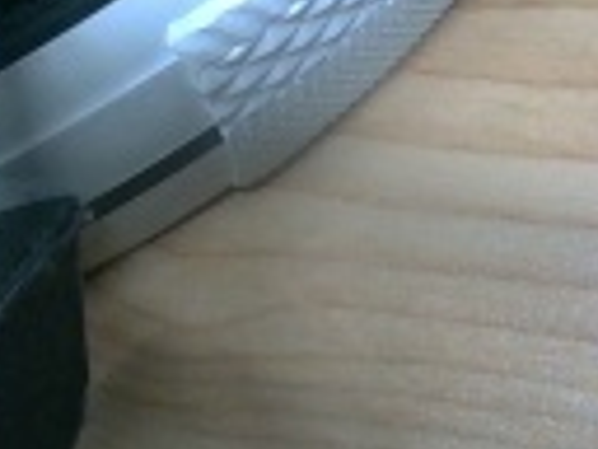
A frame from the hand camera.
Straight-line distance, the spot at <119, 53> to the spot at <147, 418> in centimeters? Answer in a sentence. distance from the spot at <119, 53> to the spot at <147, 418> is roughly 3.9 cm
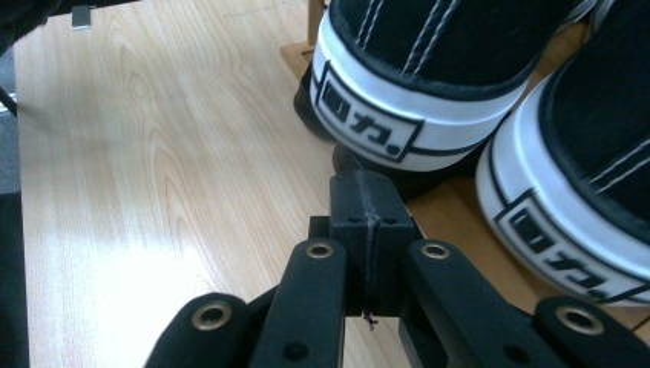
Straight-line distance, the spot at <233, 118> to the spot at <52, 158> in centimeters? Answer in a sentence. distance from the spot at <233, 118> to the spot at <52, 158> is roughly 18.4 cm
